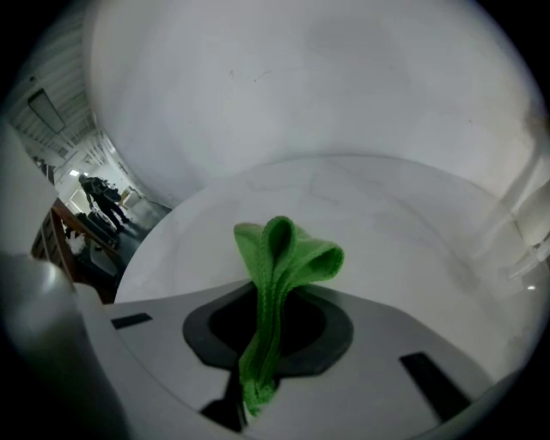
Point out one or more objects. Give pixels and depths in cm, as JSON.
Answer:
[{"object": "green cloth", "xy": [285, 253], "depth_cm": 9.0}]

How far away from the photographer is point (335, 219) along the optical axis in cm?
14.8

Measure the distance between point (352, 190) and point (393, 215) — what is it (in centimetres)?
6.5

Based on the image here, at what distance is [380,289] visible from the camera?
0.291ft

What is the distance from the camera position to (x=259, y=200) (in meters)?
0.20

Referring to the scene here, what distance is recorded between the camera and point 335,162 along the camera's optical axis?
22.4cm

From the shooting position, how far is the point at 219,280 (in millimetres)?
132

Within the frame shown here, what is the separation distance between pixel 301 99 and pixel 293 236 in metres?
0.28

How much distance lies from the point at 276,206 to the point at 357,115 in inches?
9.30

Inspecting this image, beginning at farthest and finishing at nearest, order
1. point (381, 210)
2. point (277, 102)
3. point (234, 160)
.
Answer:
point (234, 160) > point (277, 102) > point (381, 210)

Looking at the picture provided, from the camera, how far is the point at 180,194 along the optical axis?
958mm

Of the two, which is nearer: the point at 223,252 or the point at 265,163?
the point at 223,252

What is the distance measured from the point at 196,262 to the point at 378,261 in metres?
0.21

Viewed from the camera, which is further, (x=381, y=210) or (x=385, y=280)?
(x=381, y=210)

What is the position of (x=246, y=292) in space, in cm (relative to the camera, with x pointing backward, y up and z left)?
(-7.6, -4.9, 1.7)

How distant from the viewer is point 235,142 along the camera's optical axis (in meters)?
0.36

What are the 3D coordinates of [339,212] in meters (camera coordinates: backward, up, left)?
(-0.153, 0.005, -0.084)

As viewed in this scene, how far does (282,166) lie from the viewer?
10.08 inches
